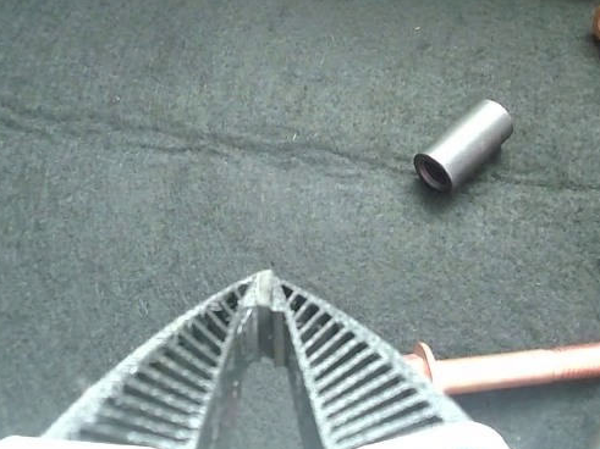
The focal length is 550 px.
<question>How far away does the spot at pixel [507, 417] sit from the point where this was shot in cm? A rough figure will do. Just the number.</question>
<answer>17</answer>
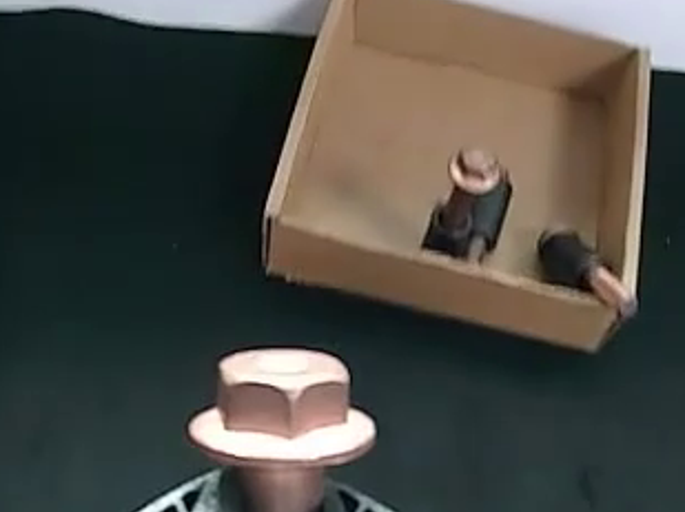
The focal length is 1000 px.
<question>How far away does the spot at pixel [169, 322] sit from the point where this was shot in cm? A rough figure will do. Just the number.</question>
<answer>48</answer>
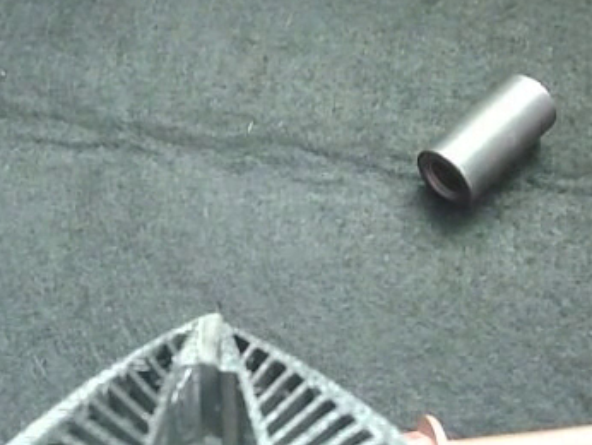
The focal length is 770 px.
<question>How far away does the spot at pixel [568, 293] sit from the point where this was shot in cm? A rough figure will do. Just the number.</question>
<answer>20</answer>
